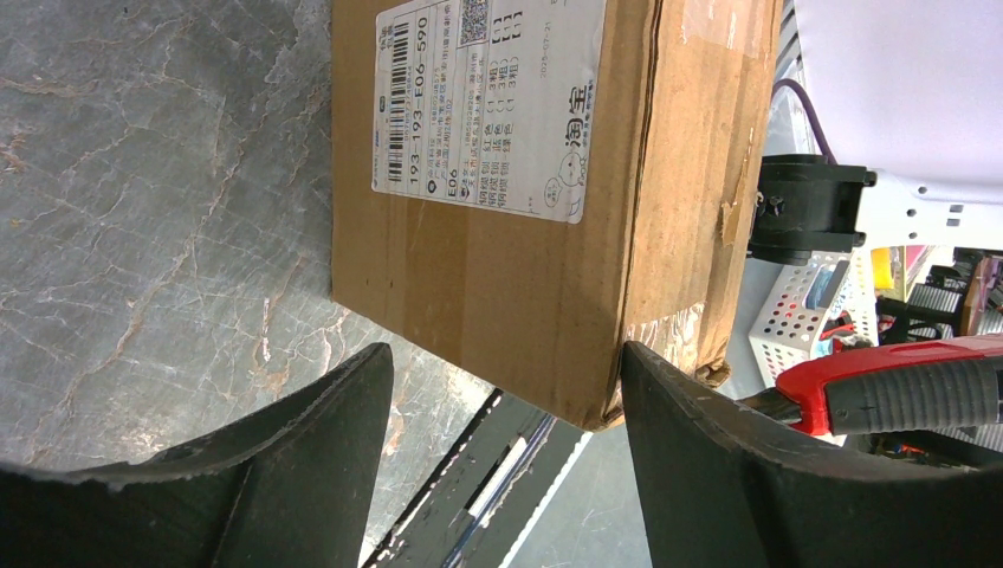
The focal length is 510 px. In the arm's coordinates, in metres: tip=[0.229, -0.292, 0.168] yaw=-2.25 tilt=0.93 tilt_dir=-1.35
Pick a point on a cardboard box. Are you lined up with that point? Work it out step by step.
Cardboard box: pixel (521, 292)
Spot straight below the gripper: (306, 274)
Error right in the picture ≈ 0.011 m
Error up in the picture ≈ 0.014 m, after correcting for the viewing angle (in raw pixels, the point is below the landing spot)
Picture right, in the arm's axes = (cos(yaw), sin(yaw)) = (cos(-2.25), sin(-2.25)) = (-0.628, -0.778)
Picture up, in the arm's axes = (-sin(yaw), cos(yaw)) = (0.778, -0.628)
Move = error right × picture right + error up × picture up = 0.011 × (-0.628, -0.778) + 0.014 × (0.778, -0.628) = (0.004, -0.017) m
Goal = tip + move = (0.229, -0.292) + (0.004, -0.017) = (0.233, -0.309) m
Length of the move = √(0.004² + (-0.017)²) = 0.017 m
Lined up (within 0.02 m)? 0.017 < 0.02, so yes
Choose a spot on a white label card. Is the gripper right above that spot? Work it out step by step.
White label card: pixel (485, 62)
Spot straight below the gripper: (306, 274)
Error right in the picture ≈ 0.014 m
Error up in the picture ≈ 0.085 m
Picture right, in the arm's axes = (cos(yaw), sin(yaw)) = (cos(-2.25), sin(-2.25)) = (-0.628, -0.778)
Picture up, in the arm's axes = (-sin(yaw), cos(yaw)) = (0.778, -0.628)
Move = error right × picture right + error up × picture up = 0.014 × (-0.628, -0.778) + 0.085 × (0.778, -0.628) = (0.057, -0.064) m
Goal = tip + move = (0.229, -0.292) + (0.057, -0.064) = (0.286, -0.356) m
Length of the move = √(0.057² + (-0.064)²) = 0.086 m
Lined up (within 0.02 m)? 0.086 ≥ 0.02, so no
